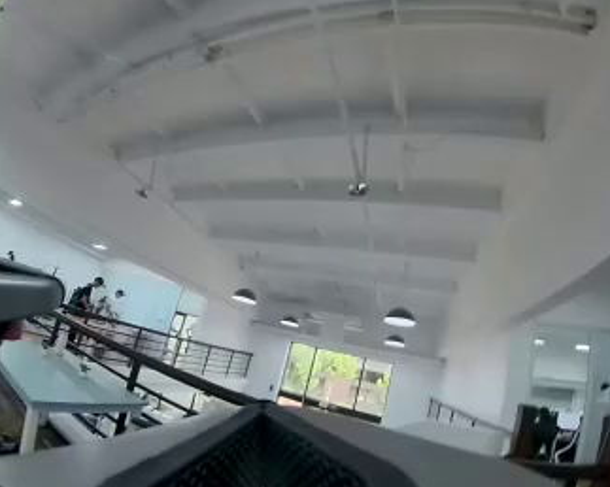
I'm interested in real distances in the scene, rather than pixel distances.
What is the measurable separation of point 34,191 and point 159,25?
10.853 feet

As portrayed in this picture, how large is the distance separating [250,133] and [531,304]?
11.067 ft

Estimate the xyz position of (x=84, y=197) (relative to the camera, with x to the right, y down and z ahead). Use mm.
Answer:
(-3619, -826, 3906)

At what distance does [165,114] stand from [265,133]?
4.366ft

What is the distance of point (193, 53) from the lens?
6.643 feet

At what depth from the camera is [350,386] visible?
6010 millimetres

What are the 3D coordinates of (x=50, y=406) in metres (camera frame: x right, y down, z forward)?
(-1.266, 0.820, 0.973)

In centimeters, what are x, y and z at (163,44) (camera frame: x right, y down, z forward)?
(-116.2, -174.6, 202.2)

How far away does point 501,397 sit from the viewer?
3.026m

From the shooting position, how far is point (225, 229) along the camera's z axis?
5.996 m

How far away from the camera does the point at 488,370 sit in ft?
11.996

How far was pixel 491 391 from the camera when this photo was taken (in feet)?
11.012

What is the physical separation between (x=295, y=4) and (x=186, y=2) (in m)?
0.897

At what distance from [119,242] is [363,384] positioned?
585.0cm

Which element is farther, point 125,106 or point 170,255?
point 170,255

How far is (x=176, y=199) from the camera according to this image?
509.9 cm

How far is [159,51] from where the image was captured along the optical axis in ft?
6.827

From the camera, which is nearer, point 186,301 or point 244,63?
point 244,63

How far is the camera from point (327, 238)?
541.1cm

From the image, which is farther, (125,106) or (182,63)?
(125,106)

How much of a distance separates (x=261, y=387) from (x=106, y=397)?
515.4 centimetres

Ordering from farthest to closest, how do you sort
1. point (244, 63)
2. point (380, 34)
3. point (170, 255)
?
1. point (170, 255)
2. point (244, 63)
3. point (380, 34)

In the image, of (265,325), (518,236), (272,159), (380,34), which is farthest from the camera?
(265,325)
